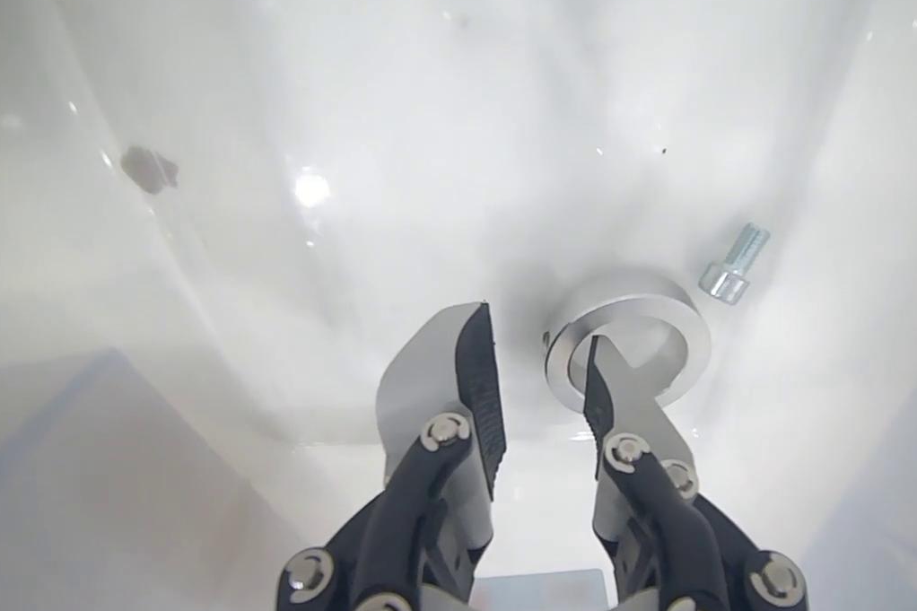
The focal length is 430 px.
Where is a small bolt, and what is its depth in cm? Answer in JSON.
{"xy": [736, 266], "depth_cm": 12.6}
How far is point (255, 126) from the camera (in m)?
0.099
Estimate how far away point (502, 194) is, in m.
0.113
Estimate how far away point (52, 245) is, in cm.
9.0
